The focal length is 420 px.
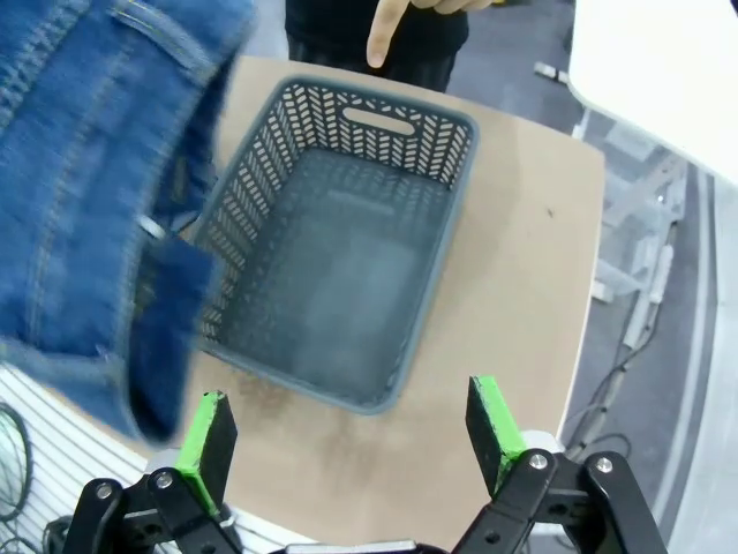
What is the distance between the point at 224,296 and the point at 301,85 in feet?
0.818

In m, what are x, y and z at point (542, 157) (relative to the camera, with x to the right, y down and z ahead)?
(0.237, -0.176, 0.521)

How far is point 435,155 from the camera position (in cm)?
46.2

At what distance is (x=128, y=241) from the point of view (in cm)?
14.9

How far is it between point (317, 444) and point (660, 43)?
3.267 ft

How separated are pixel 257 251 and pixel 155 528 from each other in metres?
0.420

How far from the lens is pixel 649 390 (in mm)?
1258

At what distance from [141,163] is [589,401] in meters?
1.470

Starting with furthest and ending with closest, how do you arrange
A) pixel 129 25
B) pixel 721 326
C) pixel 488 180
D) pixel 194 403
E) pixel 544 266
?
pixel 721 326 → pixel 488 180 → pixel 544 266 → pixel 194 403 → pixel 129 25

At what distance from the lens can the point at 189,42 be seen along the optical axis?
0.136 metres

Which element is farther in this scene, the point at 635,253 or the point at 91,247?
the point at 635,253

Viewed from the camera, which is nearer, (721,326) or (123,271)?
(123,271)

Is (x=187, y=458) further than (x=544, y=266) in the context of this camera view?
No

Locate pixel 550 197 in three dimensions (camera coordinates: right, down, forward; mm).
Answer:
(236, -115, 502)

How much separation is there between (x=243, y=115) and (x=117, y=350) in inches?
19.74

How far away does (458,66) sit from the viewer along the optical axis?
5.583 feet

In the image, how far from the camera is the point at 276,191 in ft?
1.617

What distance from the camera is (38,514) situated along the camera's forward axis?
509 mm

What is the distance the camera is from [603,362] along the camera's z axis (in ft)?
4.277

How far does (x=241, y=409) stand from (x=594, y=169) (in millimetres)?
553

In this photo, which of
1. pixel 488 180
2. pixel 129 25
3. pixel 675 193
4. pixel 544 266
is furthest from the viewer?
pixel 675 193

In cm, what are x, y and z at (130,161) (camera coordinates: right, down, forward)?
(-10.2, -5.4, 15.5)

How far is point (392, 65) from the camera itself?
28.80 inches
